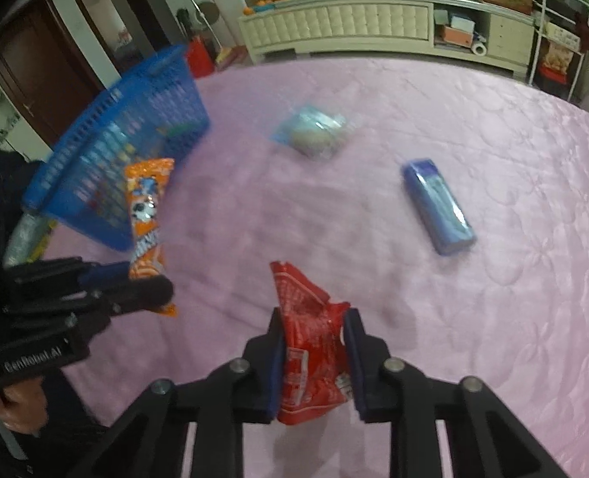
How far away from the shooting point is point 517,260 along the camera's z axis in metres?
0.15

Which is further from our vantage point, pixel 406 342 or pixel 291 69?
pixel 291 69

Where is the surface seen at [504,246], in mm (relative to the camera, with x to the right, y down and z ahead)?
(165, 5, 161)

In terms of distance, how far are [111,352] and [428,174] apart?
34.8cm

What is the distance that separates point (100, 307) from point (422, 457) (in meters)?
0.16

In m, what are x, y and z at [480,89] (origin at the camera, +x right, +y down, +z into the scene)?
(0.252, -0.213, 0.256)

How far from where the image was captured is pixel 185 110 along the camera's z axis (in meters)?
0.27

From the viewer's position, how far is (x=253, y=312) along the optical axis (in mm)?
195

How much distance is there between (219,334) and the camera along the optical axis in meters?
0.19

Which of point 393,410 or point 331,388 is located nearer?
point 393,410

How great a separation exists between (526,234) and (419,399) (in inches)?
7.64

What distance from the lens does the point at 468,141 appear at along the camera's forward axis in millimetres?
219

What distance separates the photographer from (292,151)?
0.27 metres

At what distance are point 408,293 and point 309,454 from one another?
0.437 ft

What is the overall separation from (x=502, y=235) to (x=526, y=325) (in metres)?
0.08

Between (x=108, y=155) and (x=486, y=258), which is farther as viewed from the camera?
(x=108, y=155)

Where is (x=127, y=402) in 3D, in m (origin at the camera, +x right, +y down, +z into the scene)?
(-0.166, 0.154, 0.180)

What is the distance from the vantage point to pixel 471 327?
0.14m

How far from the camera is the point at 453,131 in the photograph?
23.1 cm

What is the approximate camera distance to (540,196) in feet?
0.54

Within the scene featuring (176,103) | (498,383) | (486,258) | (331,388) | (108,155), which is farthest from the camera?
(176,103)

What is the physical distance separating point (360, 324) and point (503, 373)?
0.426 feet

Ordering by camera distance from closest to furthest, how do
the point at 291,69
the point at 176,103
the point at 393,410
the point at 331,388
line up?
the point at 393,410 → the point at 331,388 → the point at 176,103 → the point at 291,69
